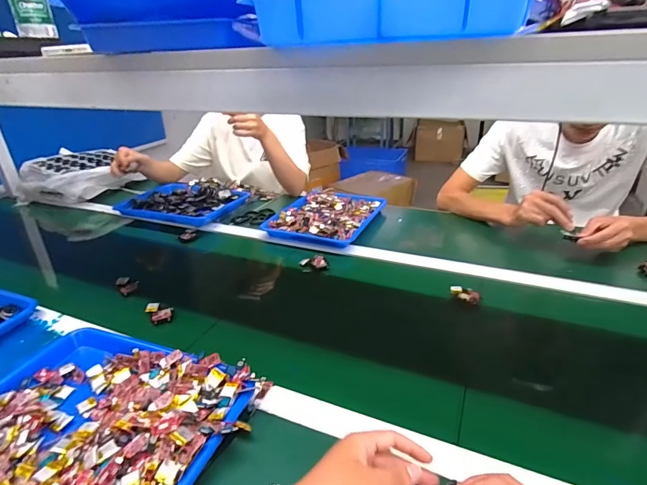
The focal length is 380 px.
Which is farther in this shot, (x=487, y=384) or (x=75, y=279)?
(x=75, y=279)

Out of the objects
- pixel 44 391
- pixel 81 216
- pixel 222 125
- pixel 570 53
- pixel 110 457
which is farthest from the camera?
pixel 222 125

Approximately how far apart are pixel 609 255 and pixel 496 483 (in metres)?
0.682

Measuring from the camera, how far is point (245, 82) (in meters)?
0.371

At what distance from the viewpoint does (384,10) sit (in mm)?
277

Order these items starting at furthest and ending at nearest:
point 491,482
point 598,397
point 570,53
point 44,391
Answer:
1. point 598,397
2. point 44,391
3. point 491,482
4. point 570,53

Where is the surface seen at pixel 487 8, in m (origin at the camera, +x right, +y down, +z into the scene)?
(0.111, -0.159, 0.259)

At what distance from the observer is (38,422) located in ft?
1.482

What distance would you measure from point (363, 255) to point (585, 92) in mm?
636

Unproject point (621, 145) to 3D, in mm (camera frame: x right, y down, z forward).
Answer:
(693, -226, 890)

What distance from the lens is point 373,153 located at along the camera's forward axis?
9.375 ft

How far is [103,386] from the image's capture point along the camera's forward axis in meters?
0.511

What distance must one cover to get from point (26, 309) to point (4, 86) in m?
0.378

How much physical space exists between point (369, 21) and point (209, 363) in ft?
1.447

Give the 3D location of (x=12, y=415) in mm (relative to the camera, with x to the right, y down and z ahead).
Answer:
(-360, 200, 444)

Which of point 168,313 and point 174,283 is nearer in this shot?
point 168,313

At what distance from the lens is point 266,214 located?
41.06 inches

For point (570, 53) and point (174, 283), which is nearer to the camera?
point (570, 53)

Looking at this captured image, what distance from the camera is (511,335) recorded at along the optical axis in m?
1.017

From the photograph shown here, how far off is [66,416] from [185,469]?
0.645 ft

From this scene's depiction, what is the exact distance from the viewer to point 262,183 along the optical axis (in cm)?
132.1

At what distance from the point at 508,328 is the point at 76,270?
1410 mm

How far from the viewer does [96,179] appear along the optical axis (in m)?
1.178
